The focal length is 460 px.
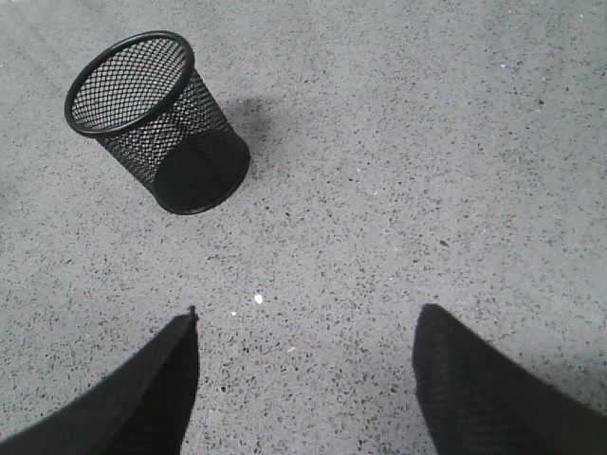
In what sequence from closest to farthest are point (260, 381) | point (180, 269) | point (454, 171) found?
point (260, 381)
point (454, 171)
point (180, 269)

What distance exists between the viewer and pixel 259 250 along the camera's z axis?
1.022 feet

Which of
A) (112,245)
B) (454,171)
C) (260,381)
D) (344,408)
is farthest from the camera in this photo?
(112,245)

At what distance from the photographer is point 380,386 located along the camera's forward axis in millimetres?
243

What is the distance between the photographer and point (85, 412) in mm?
73

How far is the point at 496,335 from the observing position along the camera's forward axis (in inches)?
9.43

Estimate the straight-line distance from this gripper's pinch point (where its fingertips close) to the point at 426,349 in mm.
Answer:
29

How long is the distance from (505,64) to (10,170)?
0.441 metres

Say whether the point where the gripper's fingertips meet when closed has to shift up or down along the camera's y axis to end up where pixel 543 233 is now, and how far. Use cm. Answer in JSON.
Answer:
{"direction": "up", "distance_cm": 2.3}

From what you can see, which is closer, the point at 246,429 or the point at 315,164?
the point at 246,429

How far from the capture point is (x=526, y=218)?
0.268 metres

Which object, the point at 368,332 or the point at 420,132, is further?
the point at 420,132

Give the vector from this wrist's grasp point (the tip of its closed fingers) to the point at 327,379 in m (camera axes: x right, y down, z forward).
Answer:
(0.010, 0.056, 0.136)

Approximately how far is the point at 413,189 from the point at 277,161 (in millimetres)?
107

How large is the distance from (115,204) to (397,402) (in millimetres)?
266

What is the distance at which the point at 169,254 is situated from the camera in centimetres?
33.3

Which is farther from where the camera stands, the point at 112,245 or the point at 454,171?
the point at 112,245

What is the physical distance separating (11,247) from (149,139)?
0.194 m

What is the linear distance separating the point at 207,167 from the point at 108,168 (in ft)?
0.427

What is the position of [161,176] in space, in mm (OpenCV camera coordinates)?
(-98, -28, 315)

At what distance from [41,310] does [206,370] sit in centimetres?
14.9

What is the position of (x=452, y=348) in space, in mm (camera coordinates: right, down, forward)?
(28, 25, 90)

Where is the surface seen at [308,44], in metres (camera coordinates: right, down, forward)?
(0.001, -0.154, 0.415)

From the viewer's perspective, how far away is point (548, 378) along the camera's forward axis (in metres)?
0.223

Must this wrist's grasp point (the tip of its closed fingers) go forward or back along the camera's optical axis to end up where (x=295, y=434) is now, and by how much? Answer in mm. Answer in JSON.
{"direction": "forward", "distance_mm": 126}

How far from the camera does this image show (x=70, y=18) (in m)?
0.577

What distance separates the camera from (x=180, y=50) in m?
0.300
